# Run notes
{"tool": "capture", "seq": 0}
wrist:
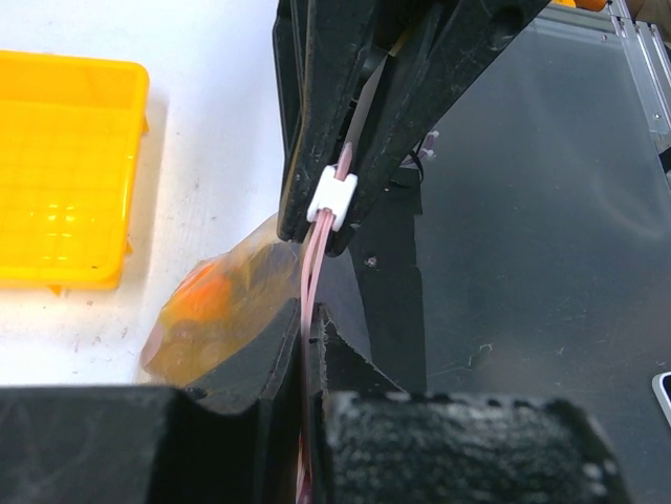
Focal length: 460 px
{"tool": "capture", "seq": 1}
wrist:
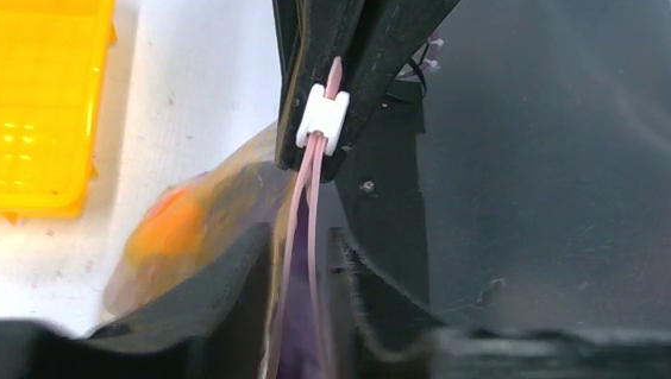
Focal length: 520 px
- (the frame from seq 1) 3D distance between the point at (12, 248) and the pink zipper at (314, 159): 38.4 centimeters
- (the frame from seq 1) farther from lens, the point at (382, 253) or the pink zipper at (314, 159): the point at (382, 253)
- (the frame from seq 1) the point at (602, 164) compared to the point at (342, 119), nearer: the point at (342, 119)
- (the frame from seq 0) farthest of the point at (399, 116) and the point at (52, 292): the point at (52, 292)
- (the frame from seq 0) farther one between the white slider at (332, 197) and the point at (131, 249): the point at (131, 249)
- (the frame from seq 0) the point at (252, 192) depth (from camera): 50.4 centimeters
